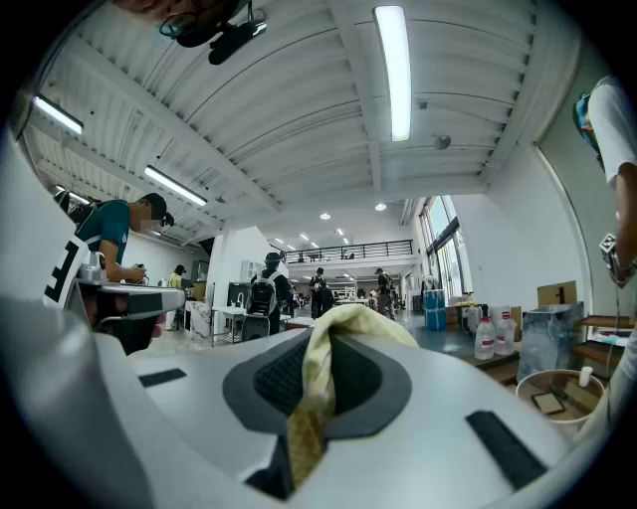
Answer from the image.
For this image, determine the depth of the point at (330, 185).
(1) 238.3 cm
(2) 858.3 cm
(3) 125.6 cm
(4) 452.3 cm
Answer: (1)
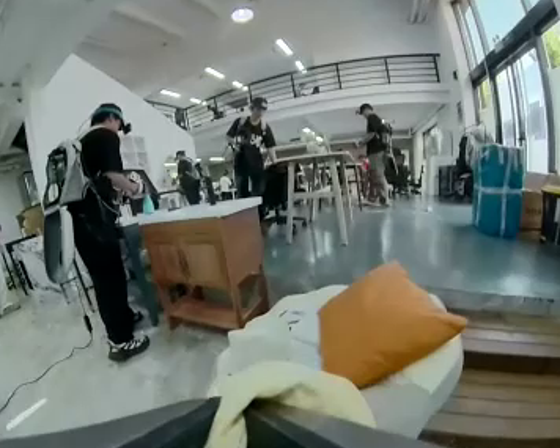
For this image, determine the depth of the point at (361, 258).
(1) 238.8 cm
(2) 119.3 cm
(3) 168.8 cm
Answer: (3)
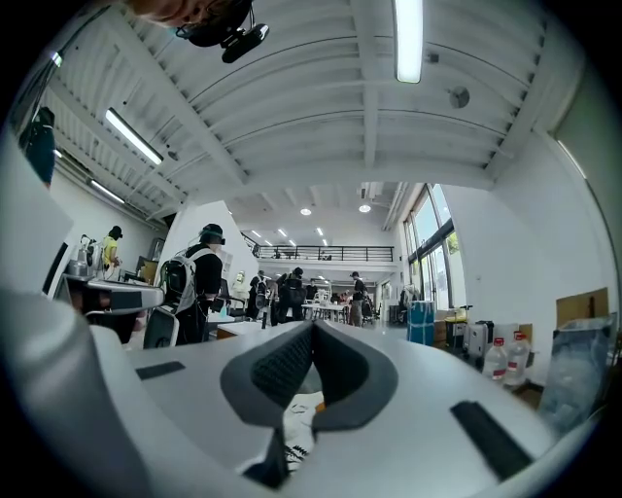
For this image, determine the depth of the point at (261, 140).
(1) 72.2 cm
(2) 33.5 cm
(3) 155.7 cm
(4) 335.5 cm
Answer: (3)
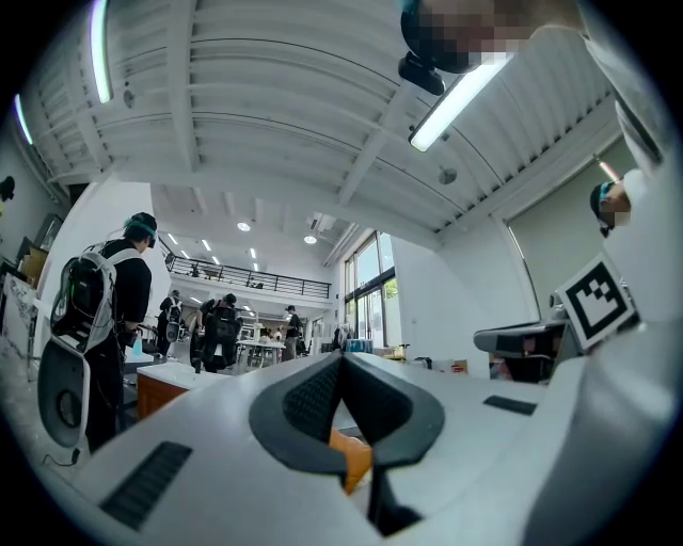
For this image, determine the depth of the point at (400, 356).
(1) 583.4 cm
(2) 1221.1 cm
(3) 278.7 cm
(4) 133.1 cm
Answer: (3)
